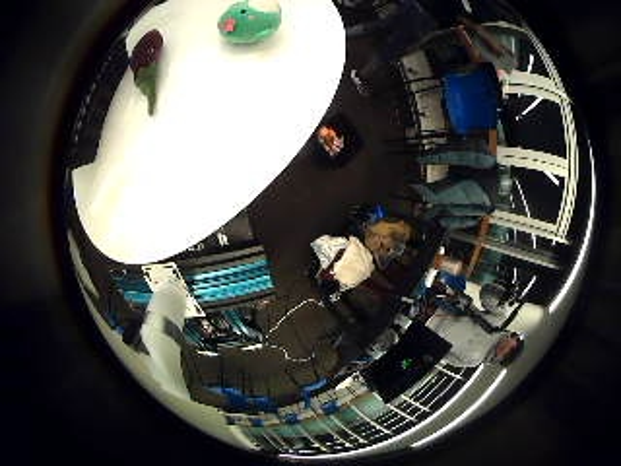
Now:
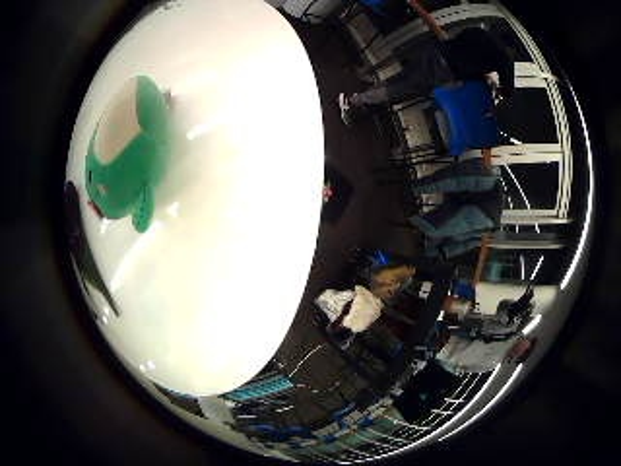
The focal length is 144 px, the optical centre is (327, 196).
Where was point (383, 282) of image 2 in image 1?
[377, 233]
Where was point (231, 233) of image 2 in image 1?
[289, 73]
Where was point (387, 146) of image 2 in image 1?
[401, 127]
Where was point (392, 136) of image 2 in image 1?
[407, 117]
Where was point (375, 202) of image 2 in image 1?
[381, 171]
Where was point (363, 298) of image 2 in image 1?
[356, 249]
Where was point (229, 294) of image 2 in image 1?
[274, 101]
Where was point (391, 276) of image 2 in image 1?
[385, 228]
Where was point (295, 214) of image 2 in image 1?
[324, 79]
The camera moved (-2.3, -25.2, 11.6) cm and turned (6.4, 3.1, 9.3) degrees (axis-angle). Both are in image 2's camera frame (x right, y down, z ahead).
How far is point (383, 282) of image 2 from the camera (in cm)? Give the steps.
In image 1: (377, 233)
Lens distortion: too large to triangulate
Depth by eye ≈ 80.6 cm
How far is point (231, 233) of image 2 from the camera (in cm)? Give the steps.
In image 1: (289, 73)
Lens distortion: too large to triangulate
Depth by eye ≈ 14.0 cm
